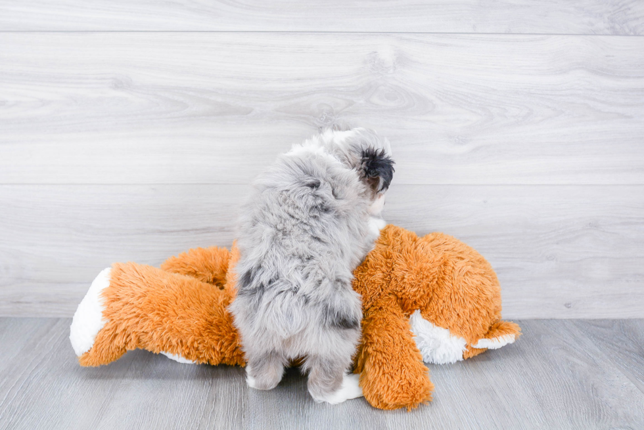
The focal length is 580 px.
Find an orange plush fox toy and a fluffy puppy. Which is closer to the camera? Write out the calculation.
Orange plush fox toy: at (388, 281), depth ≈ 68.7 cm
Fluffy puppy: at (309, 258), depth ≈ 59.6 cm
Comparison: 59.6 < 68.7
Closer to the camera: fluffy puppy
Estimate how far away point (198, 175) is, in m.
0.788
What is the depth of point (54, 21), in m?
0.749
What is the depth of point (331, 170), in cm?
61.8
